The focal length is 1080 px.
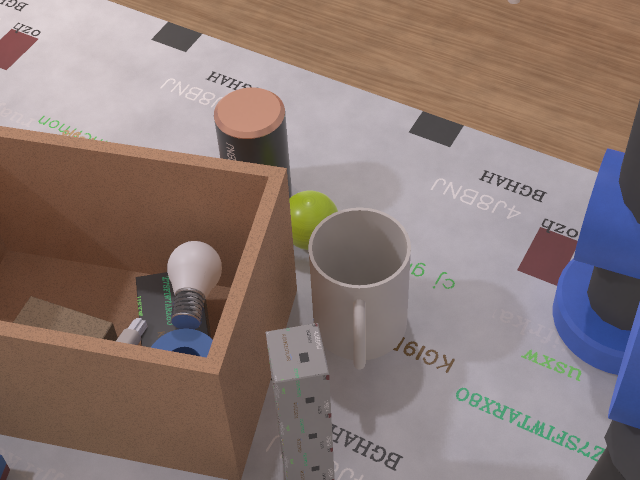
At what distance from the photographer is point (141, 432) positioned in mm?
860

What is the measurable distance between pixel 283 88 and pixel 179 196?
302 millimetres

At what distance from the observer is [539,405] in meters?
0.926

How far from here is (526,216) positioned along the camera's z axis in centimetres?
105.7

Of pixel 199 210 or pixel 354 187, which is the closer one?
pixel 199 210

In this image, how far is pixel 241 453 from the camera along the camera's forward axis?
34.56 inches

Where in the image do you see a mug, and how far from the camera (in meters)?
(360,261), 0.983 meters

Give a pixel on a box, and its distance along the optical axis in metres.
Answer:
(302, 402), 0.752 metres

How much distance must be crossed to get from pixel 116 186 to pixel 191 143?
21.6 centimetres

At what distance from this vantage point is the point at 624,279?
0.882 meters

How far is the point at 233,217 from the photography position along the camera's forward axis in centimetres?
92.6

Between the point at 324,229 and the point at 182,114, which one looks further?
the point at 182,114

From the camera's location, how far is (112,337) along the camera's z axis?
0.949 m

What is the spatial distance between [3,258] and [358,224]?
1.170ft

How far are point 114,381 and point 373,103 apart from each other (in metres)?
0.488

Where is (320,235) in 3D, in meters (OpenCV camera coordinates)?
(0.000, -0.004, 0.925)

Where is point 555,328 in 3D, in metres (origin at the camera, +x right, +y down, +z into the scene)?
(0.213, 0.080, 0.975)

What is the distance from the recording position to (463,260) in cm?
102.6
